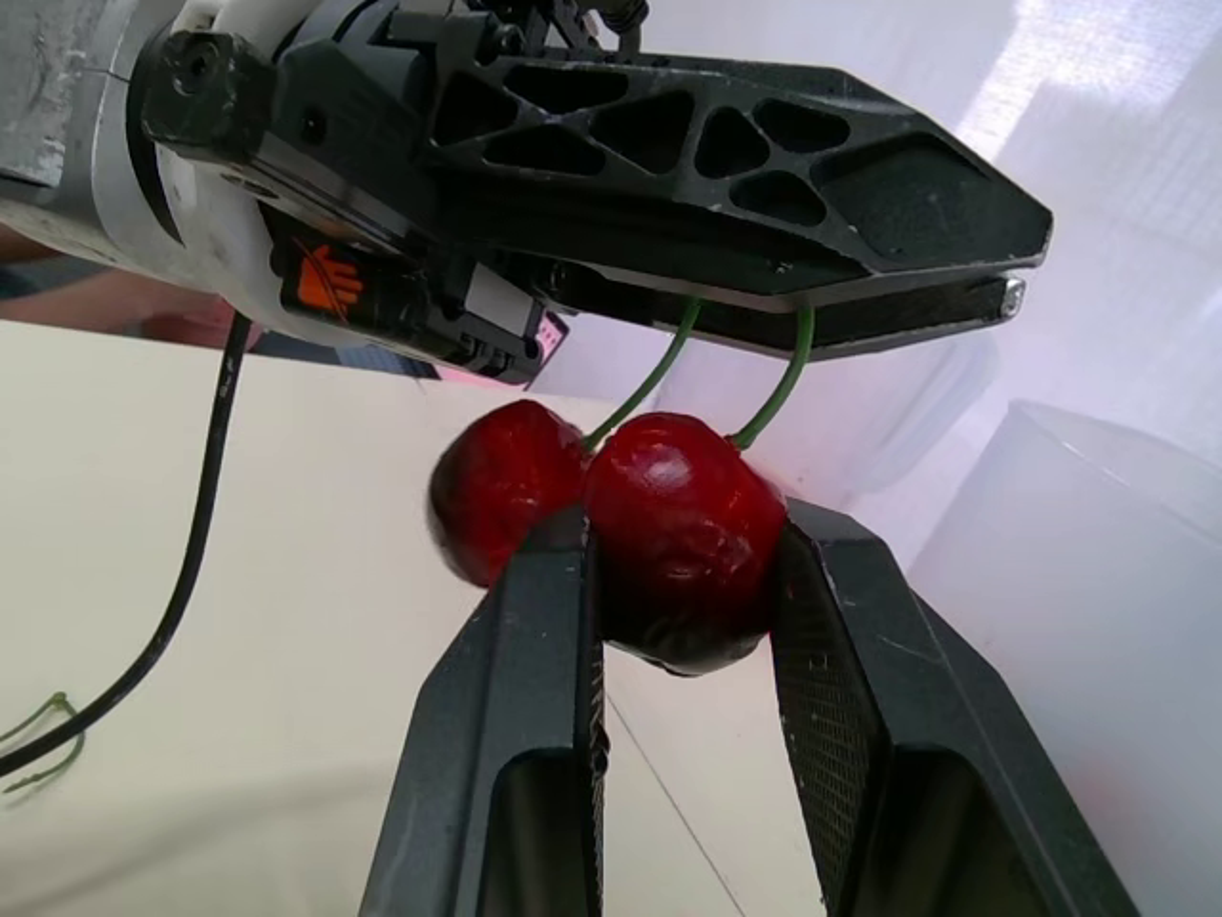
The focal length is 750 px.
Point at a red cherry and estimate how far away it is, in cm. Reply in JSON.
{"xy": [516, 467], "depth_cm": 10.1}
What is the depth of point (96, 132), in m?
0.112
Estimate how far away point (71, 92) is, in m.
0.112
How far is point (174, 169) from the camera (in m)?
0.105
